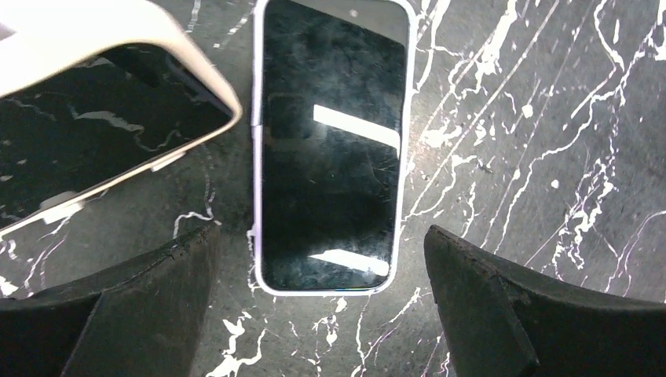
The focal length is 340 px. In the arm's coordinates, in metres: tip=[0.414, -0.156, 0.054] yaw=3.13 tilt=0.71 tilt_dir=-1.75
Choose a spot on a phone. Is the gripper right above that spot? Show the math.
Phone: at (331, 89)
Going straight down, the gripper lands at: (314, 217)
Gap right in the picture ≈ 0.008 m
Gap up in the picture ≈ 0.063 m
Picture right, in the arm's axes = (cos(yaw), sin(yaw)) = (cos(3.13), sin(3.13)) = (-1.000, 0.012)
Picture up, in the arm's axes = (-sin(yaw), cos(yaw)) = (-0.012, -1.000)
Move = gap right × picture right + gap up × picture up = 0.008 × (-1.000, 0.012) + 0.063 × (-0.012, -1.000) = (-0.009, -0.063) m
New position = tip + move = (0.414, -0.156) + (-0.009, -0.063) = (0.405, -0.219) m
Length of the move = √((-0.009)² + (-0.063)²) = 0.064 m
Lined up (within 0.02 m)? 0.064 ≥ 0.02, so no
